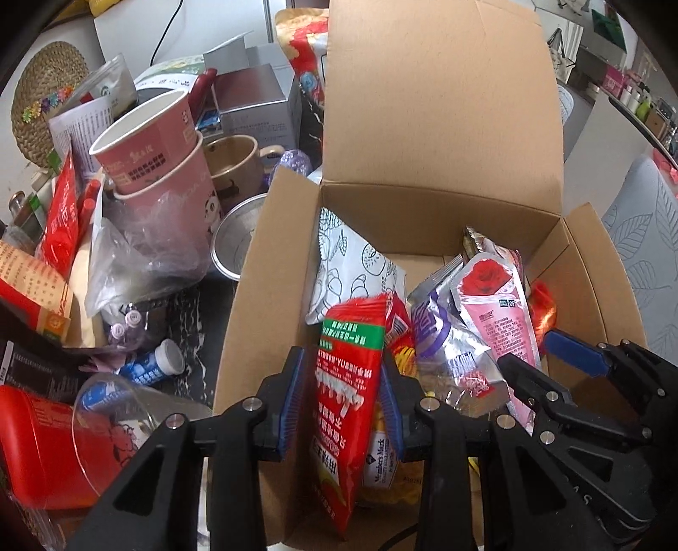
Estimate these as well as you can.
> The pink rose pouch seen at x=496, y=322 — depth in inches? Number only.
6.4
> The cardboard box seen at x=440, y=140 — depth in inches? Number only.
6.5
> The spot at x=432, y=410 — depth in inches? Number only.
2.9
> The spot at x=390, y=98 — depth in inches? Number only.
6.1
> The spot at x=275, y=187 — depth in inches? Number only.
5.9
> The spot at x=510, y=296 — depth in inches? Number only.
6.7
> Now determine: the spot at x=367, y=182 or the spot at x=404, y=386, which is farther from the camera?
spot at x=367, y=182
